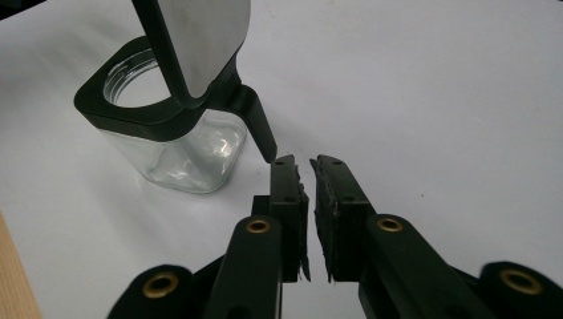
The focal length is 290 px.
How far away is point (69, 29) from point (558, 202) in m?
0.53

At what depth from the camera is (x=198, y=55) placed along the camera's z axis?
0.388 ft

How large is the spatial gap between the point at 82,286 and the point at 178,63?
0.17m

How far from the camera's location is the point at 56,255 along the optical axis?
19.9 centimetres

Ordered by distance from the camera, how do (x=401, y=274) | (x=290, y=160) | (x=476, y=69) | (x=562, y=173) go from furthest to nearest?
(x=476, y=69), (x=562, y=173), (x=290, y=160), (x=401, y=274)

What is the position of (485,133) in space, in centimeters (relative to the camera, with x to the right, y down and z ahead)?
(15.5, -1.9, 21.8)

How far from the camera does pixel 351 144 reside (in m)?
0.23

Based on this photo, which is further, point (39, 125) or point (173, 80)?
point (39, 125)

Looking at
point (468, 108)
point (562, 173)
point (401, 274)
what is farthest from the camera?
point (468, 108)

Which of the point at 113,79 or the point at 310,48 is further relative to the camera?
the point at 310,48

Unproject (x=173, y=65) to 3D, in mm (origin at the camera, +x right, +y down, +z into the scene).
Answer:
(-40, -34, 106)

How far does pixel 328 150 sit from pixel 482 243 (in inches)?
4.51

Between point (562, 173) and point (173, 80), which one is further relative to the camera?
point (562, 173)

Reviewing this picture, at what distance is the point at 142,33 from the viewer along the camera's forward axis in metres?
0.35

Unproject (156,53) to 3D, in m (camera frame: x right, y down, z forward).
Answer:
(-0.044, -0.037, 0.102)

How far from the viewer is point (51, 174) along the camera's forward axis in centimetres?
24.1

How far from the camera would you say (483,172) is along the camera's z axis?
20.0 centimetres

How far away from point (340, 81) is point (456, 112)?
0.324ft

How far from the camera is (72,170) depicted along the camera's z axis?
0.791 ft

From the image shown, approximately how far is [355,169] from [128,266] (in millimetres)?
169

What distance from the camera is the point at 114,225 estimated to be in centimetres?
20.7

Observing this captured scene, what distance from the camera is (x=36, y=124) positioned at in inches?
10.99
